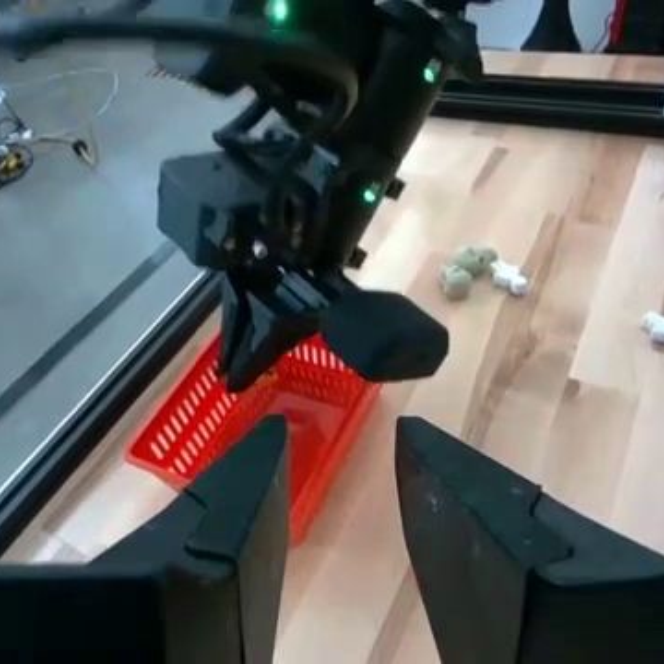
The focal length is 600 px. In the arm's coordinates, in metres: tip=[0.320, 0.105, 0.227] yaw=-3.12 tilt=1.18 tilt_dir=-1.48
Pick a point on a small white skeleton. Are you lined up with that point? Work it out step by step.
Small white skeleton: at (663, 325)
Where the gripper would land if it went straight down: below the image
Gap right in the image ≈ 0.207 m
Gap up in the image ≈ 0.231 m
Image right, in the arm's axes = (cos(yaw), sin(yaw)) = (cos(-3.12), sin(-3.12)) = (-1.000, -0.022)
Image up, in the arm's axes = (-sin(yaw), cos(yaw)) = (0.022, -1.000)
Move = gap right × image right + gap up × image up = 0.207 × (-1.000, -0.022) + 0.231 × (0.022, -1.000) = (-0.202, -0.236) m
New position = tip + move = (0.320, 0.105) + (-0.202, -0.236) = (0.118, -0.131) m
Distance to move = √((-0.202)² + (-0.236)²) = 0.311 m
Lined up (within 0.02 m)? 0.311 ≥ 0.02, so no
